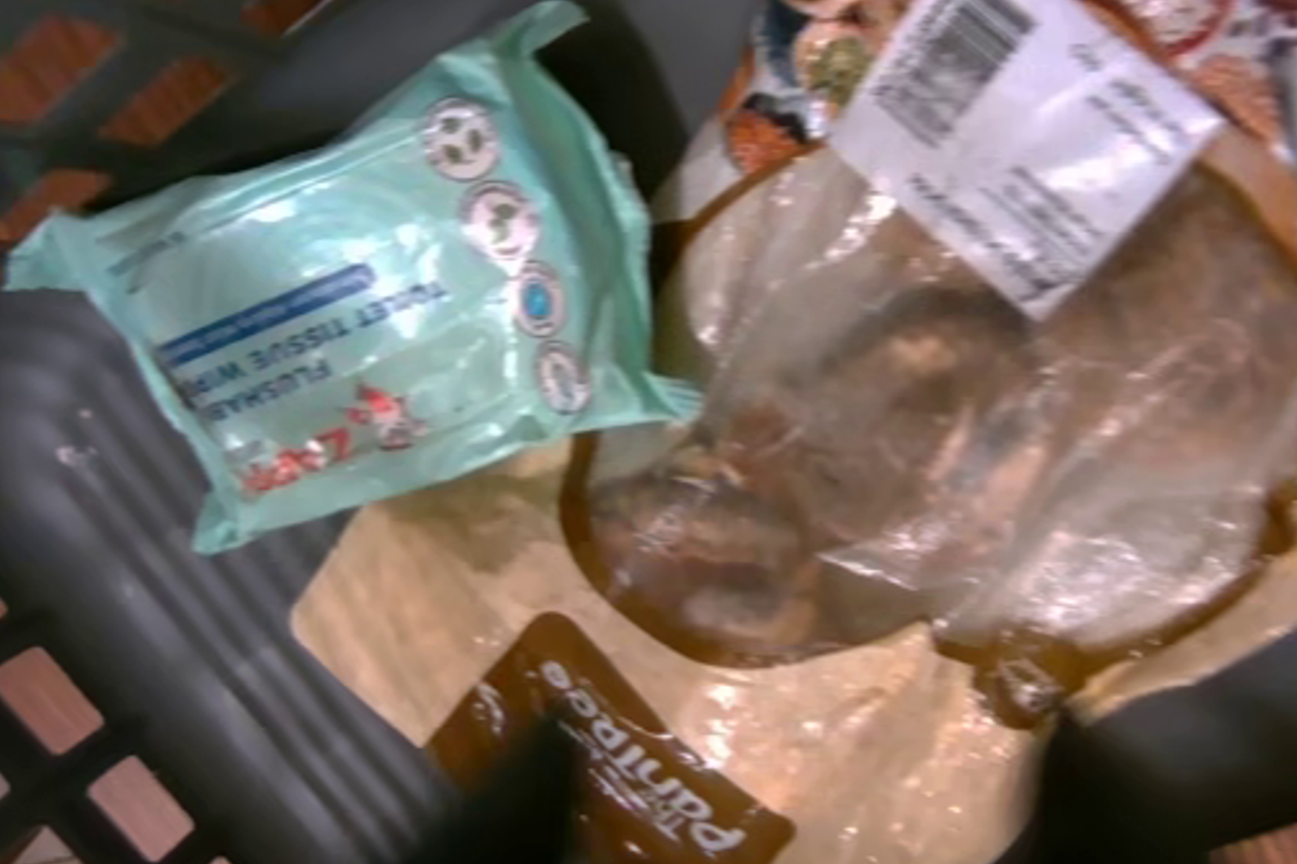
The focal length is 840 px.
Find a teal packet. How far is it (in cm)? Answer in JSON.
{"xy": [375, 295], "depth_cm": 14.3}
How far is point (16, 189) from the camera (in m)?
0.149
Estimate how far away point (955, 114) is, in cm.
13.2
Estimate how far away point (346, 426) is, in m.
0.153
